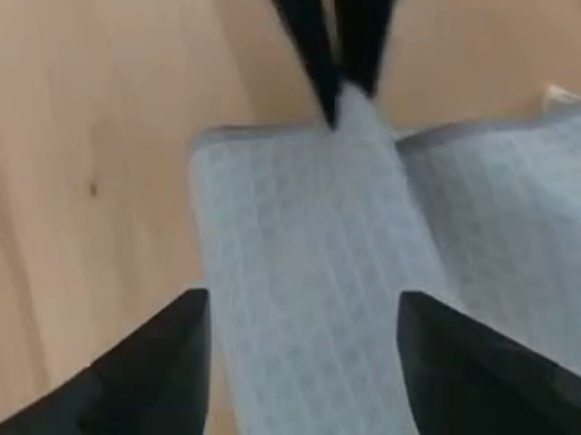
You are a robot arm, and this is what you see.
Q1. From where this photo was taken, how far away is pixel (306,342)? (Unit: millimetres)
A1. Estimated at 182 millimetres.

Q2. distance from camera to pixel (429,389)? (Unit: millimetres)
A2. 87 millimetres or so.

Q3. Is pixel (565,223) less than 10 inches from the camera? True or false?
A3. true

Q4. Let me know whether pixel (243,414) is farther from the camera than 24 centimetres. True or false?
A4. false

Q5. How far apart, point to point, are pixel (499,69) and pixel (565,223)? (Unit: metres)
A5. It's about 0.067 metres.

